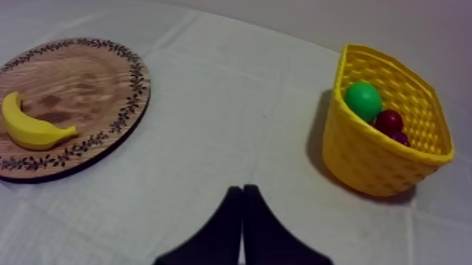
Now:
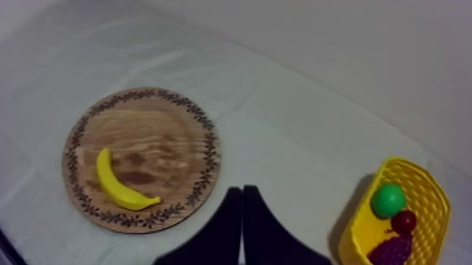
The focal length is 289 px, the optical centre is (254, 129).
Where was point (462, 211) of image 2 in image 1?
hidden
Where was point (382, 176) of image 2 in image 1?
[345, 77]
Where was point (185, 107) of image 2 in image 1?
[107, 47]
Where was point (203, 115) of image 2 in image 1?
[127, 51]
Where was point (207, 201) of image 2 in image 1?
[137, 126]
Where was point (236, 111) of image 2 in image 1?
[163, 47]
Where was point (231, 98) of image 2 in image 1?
[157, 38]
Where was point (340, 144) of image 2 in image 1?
[287, 66]
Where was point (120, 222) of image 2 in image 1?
[25, 167]
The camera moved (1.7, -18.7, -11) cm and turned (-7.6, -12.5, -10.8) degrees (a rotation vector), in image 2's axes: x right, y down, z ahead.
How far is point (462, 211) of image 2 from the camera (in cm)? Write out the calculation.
In image 1: hidden, so can't triangulate
Depth by eye ≈ 53.1 cm
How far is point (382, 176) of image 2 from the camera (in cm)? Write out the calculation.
In image 1: (345, 77)
Lens distortion: too large to triangulate
Depth by eye ≈ 49.0 cm
